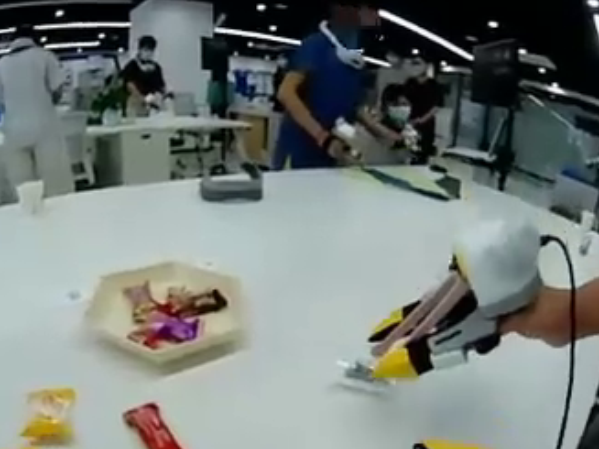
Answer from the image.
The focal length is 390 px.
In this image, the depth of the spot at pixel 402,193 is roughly 1.32m.
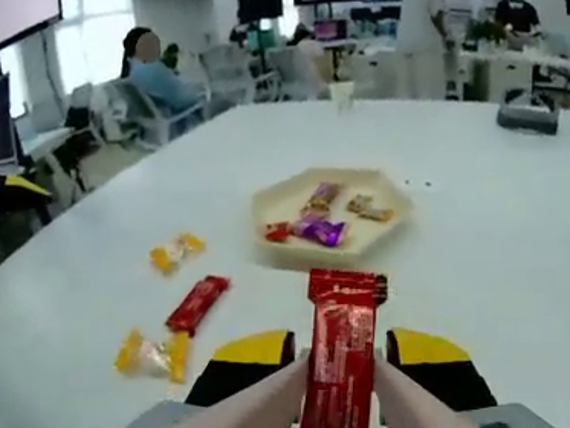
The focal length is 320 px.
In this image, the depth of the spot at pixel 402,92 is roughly 2.17m.
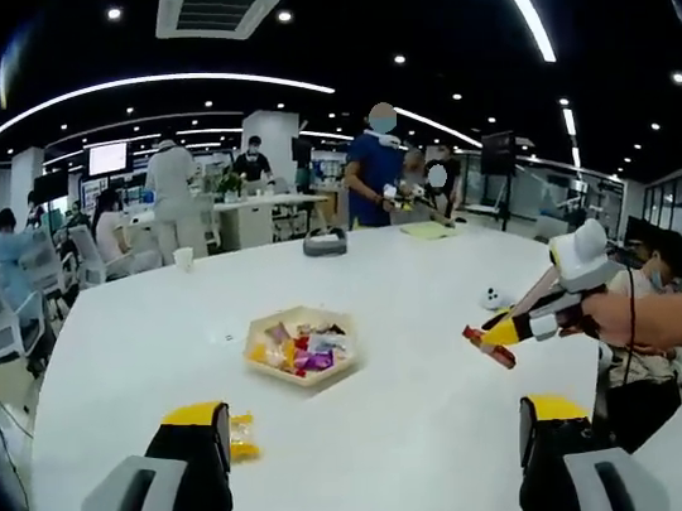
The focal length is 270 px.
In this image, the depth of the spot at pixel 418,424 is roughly 0.29m.
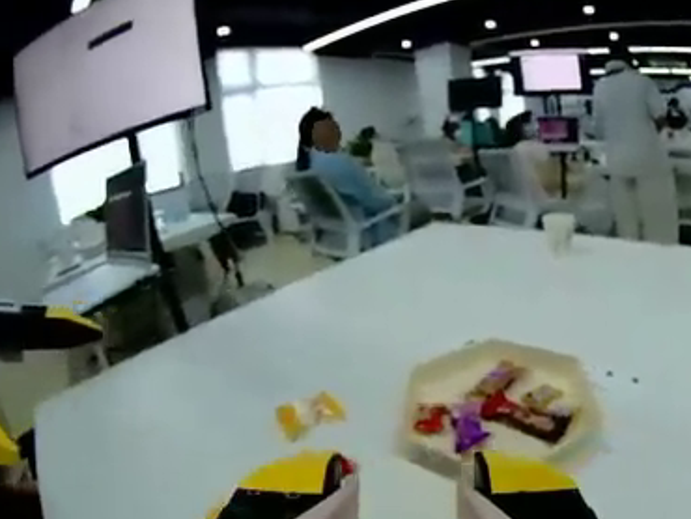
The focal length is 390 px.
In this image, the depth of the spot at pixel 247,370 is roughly 0.56m.
